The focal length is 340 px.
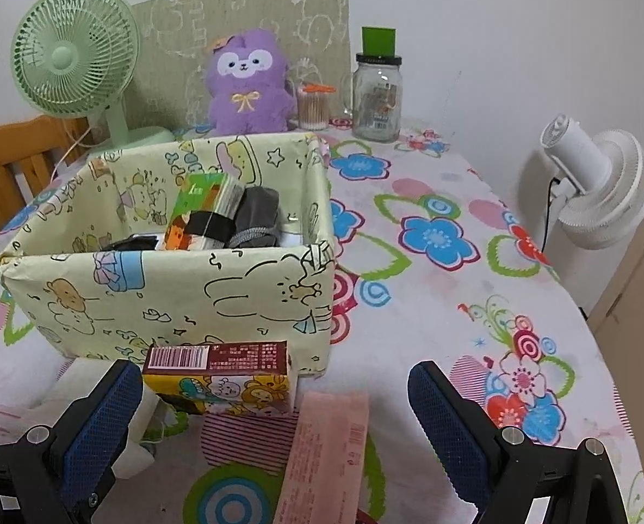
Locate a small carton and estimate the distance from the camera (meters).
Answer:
(217, 376), 0.142 meters

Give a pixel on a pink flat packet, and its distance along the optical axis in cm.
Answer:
(323,469), 14.6 cm

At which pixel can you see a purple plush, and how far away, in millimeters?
(247, 85), 458 millimeters

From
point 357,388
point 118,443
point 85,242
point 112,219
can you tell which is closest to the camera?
point 118,443

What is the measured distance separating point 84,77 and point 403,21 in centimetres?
54.7

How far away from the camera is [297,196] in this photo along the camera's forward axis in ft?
0.898

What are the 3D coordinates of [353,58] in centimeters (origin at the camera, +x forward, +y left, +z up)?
(54.4, -7.1, 37.8)

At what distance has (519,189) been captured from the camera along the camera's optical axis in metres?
0.732

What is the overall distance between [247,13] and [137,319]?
0.577 meters

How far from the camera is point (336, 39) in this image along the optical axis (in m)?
0.519

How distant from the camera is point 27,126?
1.604ft

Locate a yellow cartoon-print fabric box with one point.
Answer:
(179, 311)

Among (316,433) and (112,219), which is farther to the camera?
(112,219)

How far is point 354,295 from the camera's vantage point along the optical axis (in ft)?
0.825

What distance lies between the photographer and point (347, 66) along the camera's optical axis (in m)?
0.555

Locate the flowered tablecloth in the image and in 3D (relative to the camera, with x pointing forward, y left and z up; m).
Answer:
[440, 289], at (0.259, -0.097, -0.021)

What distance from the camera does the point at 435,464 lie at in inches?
6.05

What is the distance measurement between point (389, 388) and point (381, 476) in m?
0.056

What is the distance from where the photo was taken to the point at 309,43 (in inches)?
20.53

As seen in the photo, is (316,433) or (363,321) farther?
(363,321)

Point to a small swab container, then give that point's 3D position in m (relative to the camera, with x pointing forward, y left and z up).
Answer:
(315, 107), at (0.525, 0.004, 0.261)

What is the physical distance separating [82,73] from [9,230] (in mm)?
254

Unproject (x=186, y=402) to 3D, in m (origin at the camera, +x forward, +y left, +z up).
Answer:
(0.158, 0.071, -0.076)
